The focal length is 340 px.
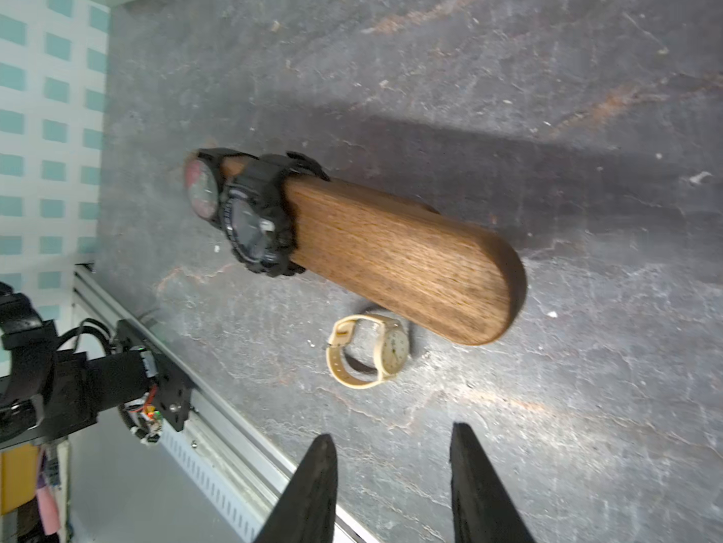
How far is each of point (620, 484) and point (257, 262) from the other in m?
0.242

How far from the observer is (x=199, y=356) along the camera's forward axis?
0.438 metres

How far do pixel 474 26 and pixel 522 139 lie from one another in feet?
0.262

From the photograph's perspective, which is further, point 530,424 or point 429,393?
point 429,393

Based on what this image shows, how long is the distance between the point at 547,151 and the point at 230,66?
1.094ft

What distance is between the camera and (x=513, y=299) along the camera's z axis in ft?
0.450

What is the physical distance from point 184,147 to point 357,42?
0.266 metres

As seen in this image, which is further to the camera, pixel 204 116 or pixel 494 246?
pixel 204 116

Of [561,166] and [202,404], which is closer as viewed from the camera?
[561,166]

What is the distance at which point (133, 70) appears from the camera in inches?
19.70

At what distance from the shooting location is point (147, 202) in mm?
497

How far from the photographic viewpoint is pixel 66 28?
0.569 meters

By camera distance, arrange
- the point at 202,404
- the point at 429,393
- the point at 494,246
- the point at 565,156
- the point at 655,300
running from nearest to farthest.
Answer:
1. the point at 494,246
2. the point at 655,300
3. the point at 565,156
4. the point at 429,393
5. the point at 202,404

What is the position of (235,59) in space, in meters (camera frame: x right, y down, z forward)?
(-0.131, -0.207, 0.366)

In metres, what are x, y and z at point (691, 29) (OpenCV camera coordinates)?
(0.164, -0.112, 0.155)

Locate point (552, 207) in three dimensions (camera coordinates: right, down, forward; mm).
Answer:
(116, -36, 197)

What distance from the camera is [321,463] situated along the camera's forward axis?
0.084 meters

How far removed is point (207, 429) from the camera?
1.438ft

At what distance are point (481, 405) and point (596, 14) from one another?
229mm

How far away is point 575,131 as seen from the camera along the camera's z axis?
188 mm

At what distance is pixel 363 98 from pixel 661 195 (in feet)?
0.686

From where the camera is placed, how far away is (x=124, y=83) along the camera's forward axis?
519 millimetres

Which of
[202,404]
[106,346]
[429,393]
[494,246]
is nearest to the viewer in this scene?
[494,246]
